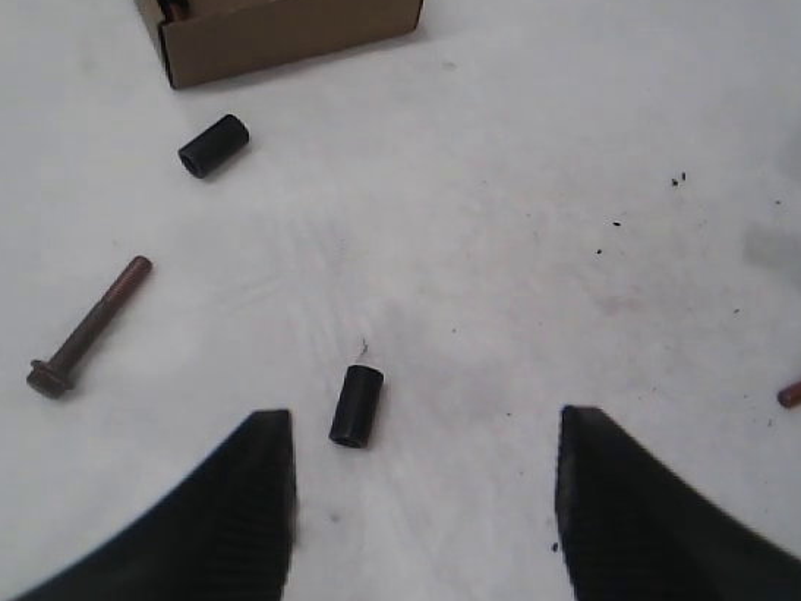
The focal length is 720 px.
Q1. What gripper opening do I need for the black sleeve (mm)? Roughly is fine. Number only.
A1. 18

Q2. Please estimate the real-world length of the black sleeve, taking its longest visible dimension. (in mm) Roughly is fine. Number only.
A2. 36

Q3. What's the range from the camera to the black sleeve (mm)? Roughly is fine. Number only.
A3. 318

